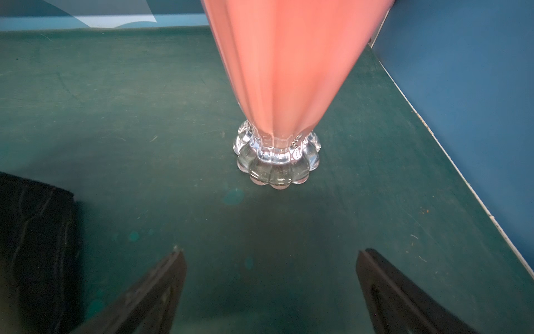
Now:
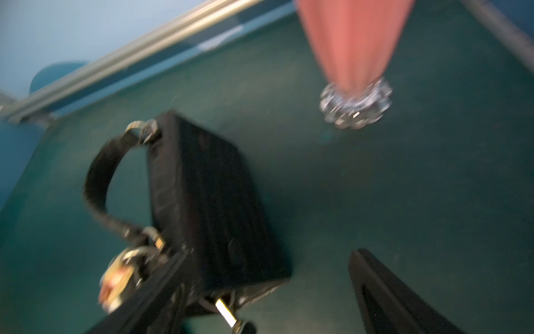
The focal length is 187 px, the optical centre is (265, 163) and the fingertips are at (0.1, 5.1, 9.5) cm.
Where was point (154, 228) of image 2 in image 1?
out of view
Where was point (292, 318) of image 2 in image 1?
out of view
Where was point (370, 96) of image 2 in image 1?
[298, 148]
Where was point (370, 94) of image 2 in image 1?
[298, 146]
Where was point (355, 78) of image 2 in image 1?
[279, 122]
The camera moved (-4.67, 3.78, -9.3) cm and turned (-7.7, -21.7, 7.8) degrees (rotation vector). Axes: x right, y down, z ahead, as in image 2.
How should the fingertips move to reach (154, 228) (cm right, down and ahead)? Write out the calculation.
Match in image 1: out of view, so can't triangulate
Estimated depth ≈ 15.6 cm
Right of the camera ≈ -9.3 cm
Down from the camera ≈ 5.1 cm
From the fingertips = (right, down, depth) − fingertips = (-9.3, 5.1, 15.6) − (0.1, 5.1, 9.5) = (-9.4, 0.0, 6.1) cm
Between the fingers? no
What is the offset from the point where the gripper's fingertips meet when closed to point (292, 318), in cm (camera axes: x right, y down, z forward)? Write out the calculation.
Match in image 1: out of view, so can't triangulate
Estimated depth ≈ 20.4 cm
Right of the camera ≈ 2.9 cm
Down from the camera ≈ 15.8 cm
From the fingertips = (right, down, depth) − fingertips = (2.9, 15.8, 20.4) − (0.1, 5.1, 9.5) = (2.8, 10.7, 10.9) cm
Between the fingers? no
